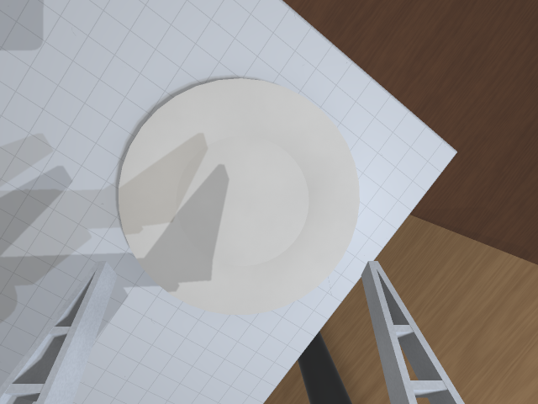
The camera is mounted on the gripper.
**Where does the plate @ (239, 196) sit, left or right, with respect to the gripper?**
Left

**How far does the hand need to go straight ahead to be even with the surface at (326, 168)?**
0.151 metres

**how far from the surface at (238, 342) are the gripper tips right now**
0.234 metres

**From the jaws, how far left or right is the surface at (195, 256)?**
0.059 metres to the left

